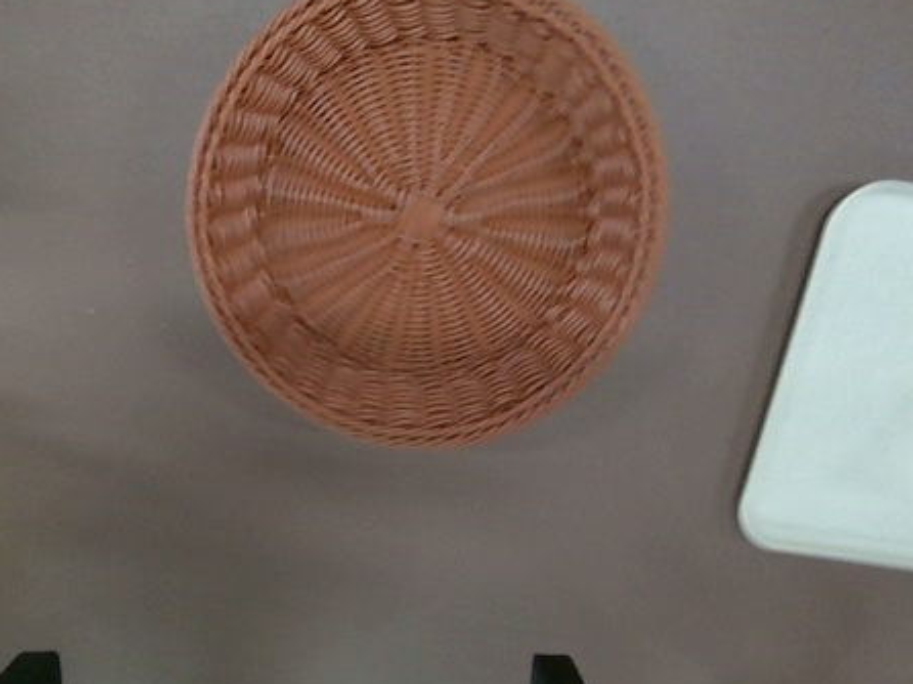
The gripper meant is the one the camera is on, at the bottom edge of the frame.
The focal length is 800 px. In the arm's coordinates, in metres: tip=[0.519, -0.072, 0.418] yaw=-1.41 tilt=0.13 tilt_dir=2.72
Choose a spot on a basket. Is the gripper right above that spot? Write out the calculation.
Basket: pixel (426, 187)
Where the gripper would land: (383, 327)
Error right in the image: about 0.029 m
Error up in the image: about 0.094 m
Image right, in the arm's axes = (cos(yaw), sin(yaw)) = (cos(-1.41), sin(-1.41)) = (0.160, -0.987)
Image up, in the arm's axes = (-sin(yaw), cos(yaw)) = (0.987, 0.160)
Move = error right * image right + error up * image up = 0.029 * (0.160, -0.987) + 0.094 * (0.987, 0.160) = (0.097, -0.014) m
Target = tip + move = (0.519, -0.072) + (0.097, -0.014) = (0.616, -0.086) m
Length of the move = sqrt(0.097^2 + (-0.014)^2) = 0.098 m
Lined up (within 0.02 m)? 0.098 >= 0.02, so no
